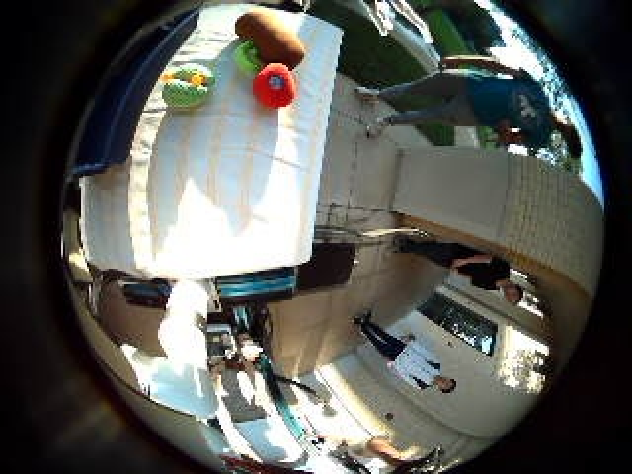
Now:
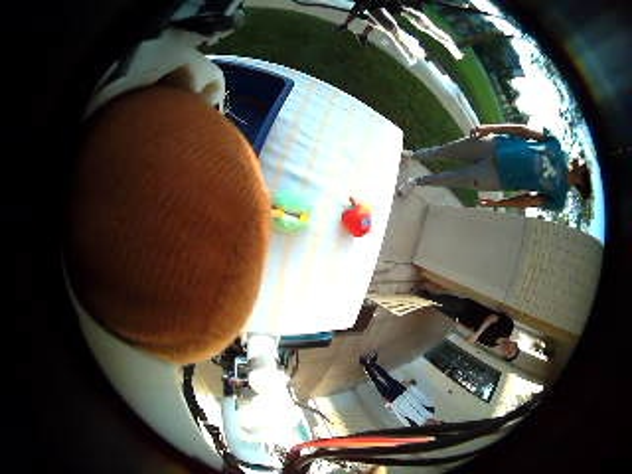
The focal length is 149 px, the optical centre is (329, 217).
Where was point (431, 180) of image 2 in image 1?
[402, 120]
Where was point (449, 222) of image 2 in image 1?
[426, 162]
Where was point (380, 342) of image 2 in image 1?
[372, 298]
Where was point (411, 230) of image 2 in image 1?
[386, 174]
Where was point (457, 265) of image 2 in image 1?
[440, 206]
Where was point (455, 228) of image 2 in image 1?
[433, 167]
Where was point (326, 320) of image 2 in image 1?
[262, 248]
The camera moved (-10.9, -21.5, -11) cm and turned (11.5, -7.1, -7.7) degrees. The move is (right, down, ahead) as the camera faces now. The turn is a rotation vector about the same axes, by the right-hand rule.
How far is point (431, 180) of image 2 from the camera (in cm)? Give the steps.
In image 1: (402, 120)
Lens distortion: too large to triangulate
Estimated depth ≈ 124.6 cm
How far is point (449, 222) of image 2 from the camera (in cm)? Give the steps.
In image 1: (426, 162)
Lens distortion: too large to triangulate
Estimated depth ≈ 138.1 cm
